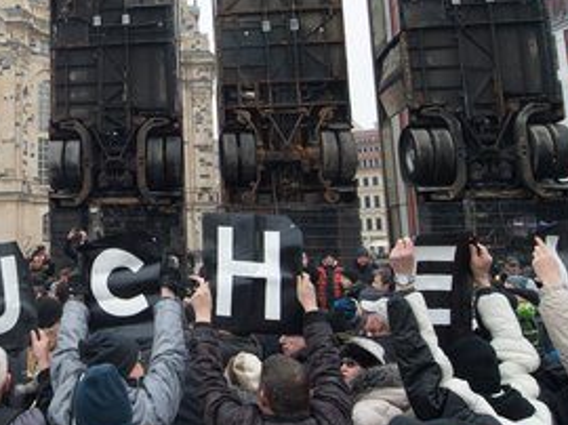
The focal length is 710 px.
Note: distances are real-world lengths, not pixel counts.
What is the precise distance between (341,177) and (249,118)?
2276 millimetres

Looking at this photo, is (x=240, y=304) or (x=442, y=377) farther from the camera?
(x=240, y=304)

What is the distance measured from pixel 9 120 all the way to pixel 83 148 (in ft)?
140

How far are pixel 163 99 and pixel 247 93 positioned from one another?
185 cm

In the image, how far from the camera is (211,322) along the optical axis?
4249 millimetres

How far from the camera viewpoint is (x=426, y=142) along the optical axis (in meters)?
13.0

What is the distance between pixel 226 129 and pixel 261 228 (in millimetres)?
9873

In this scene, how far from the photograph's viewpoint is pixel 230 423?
3382 mm

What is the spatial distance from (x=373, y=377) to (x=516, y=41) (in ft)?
37.7

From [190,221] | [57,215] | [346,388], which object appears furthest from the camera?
[190,221]

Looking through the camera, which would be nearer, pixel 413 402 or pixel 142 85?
pixel 413 402

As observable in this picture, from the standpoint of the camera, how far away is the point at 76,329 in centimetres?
426

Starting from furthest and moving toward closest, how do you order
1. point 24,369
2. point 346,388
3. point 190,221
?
point 190,221 > point 24,369 > point 346,388

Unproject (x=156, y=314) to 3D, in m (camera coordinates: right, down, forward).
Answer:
(-0.78, 0.61, 4.36)

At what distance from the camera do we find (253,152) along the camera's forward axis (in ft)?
46.8

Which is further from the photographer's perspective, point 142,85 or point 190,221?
point 190,221

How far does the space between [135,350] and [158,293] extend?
1058 mm

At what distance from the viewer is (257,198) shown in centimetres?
1474

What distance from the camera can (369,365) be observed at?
177 inches

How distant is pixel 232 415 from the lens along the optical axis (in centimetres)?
339

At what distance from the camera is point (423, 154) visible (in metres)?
13.0

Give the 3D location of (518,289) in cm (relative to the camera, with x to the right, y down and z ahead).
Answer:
(266, 85, 827)

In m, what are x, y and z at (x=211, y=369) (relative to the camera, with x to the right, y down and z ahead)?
(-0.38, 0.79, 3.70)
